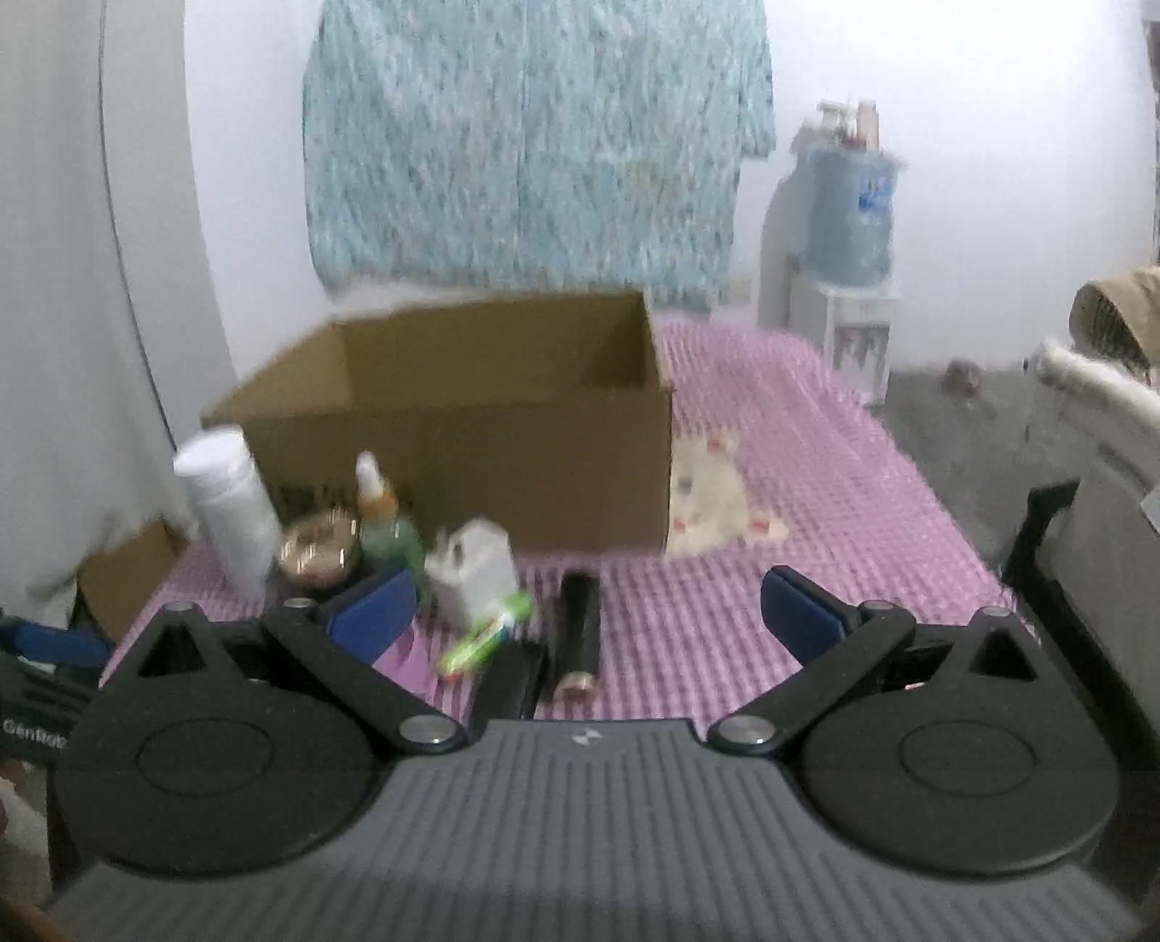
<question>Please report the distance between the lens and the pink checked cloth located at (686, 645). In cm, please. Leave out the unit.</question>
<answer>26.3</answer>
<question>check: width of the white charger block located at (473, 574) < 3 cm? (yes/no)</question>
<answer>no</answer>
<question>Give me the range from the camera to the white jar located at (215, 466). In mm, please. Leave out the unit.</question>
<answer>250</answer>
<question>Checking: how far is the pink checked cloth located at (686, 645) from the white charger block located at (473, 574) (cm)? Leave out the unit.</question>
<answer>11.4</answer>
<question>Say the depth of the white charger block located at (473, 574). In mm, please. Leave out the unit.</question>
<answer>256</answer>
